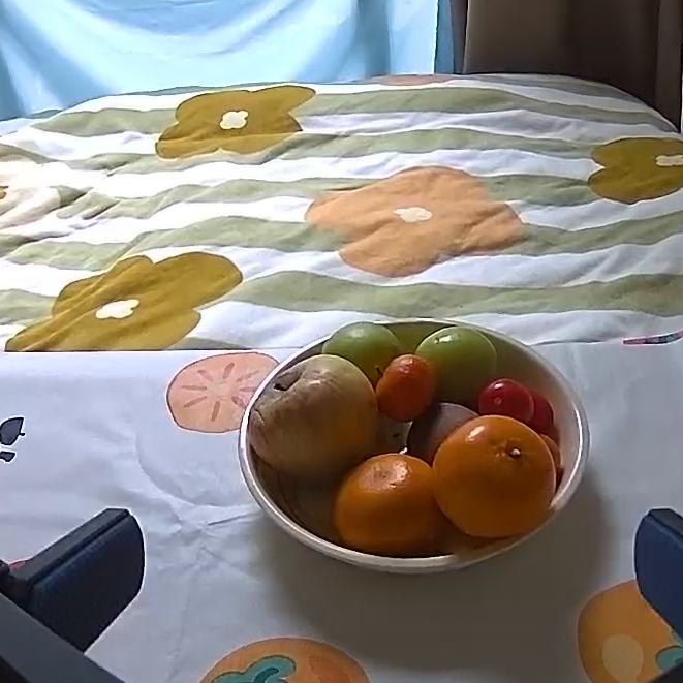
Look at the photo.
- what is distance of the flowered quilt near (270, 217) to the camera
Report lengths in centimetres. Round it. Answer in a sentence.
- The flowered quilt near (270, 217) lies at roughly 106 centimetres from the camera.
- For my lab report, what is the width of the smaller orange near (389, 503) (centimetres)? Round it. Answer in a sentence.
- A grasp on the smaller orange near (389, 503) requires a jaw opening of about 5 centimetres.
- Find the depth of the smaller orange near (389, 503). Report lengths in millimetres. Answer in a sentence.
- The distance between the lens and the smaller orange near (389, 503) is 376 millimetres.
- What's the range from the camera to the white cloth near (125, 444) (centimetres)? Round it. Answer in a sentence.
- The distance between the lens and the white cloth near (125, 444) is 48 centimetres.
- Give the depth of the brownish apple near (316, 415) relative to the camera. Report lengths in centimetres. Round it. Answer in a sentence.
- From the viewpoint of this photo, the brownish apple near (316, 415) is 40 centimetres away.
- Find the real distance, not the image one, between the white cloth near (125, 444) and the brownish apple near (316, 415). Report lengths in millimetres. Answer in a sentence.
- The direct distance between the white cloth near (125, 444) and the brownish apple near (316, 415) works out to 159 millimetres.
